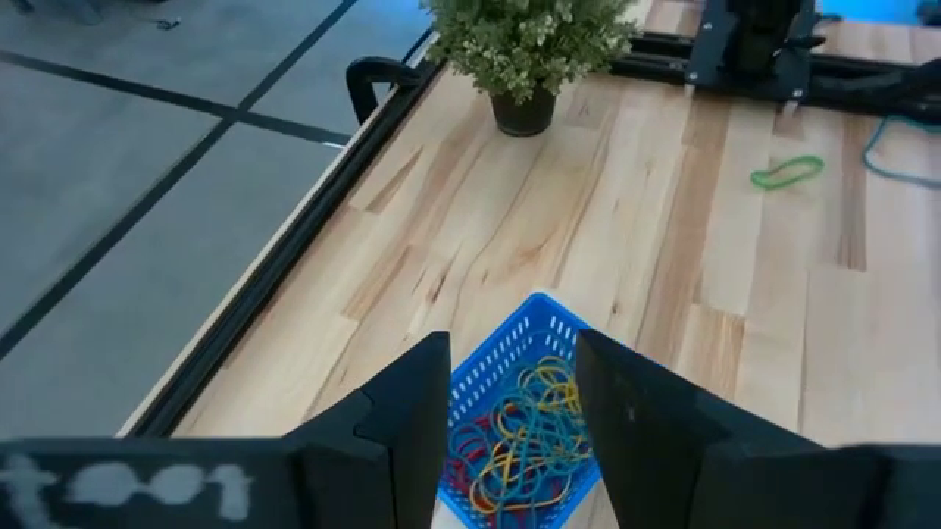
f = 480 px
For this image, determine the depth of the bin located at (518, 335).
approximately 369 millimeters

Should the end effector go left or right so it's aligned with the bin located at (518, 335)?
right

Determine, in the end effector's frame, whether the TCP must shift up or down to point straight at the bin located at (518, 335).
down

